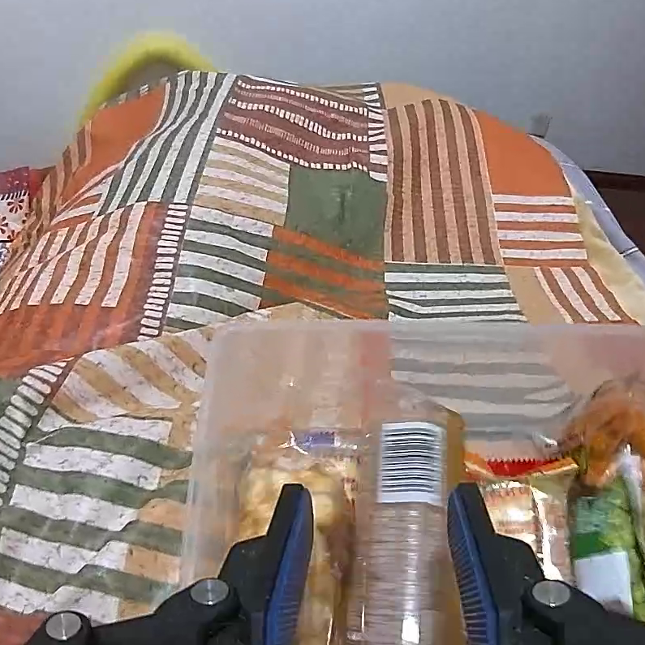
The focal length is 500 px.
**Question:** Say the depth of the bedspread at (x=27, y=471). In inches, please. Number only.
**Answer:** 7.7

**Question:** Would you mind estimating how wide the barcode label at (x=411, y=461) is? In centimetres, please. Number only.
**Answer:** 2.2

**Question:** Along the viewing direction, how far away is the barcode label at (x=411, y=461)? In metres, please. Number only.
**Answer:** 0.171

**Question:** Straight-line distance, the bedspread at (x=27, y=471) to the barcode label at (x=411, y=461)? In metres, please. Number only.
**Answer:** 0.186

